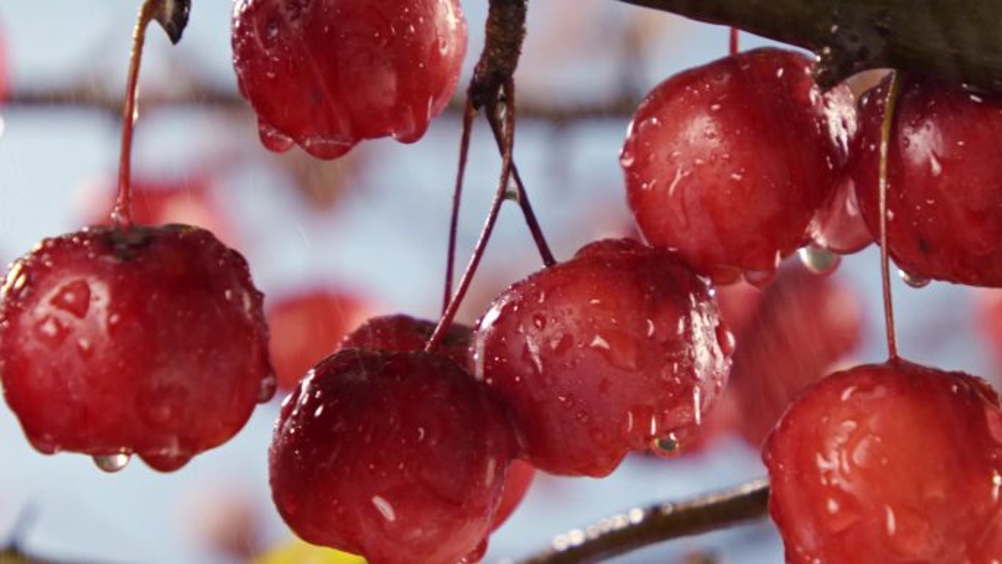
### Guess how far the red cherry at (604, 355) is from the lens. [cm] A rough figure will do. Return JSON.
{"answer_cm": 19}

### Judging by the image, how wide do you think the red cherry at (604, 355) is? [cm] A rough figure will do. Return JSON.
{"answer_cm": 2}

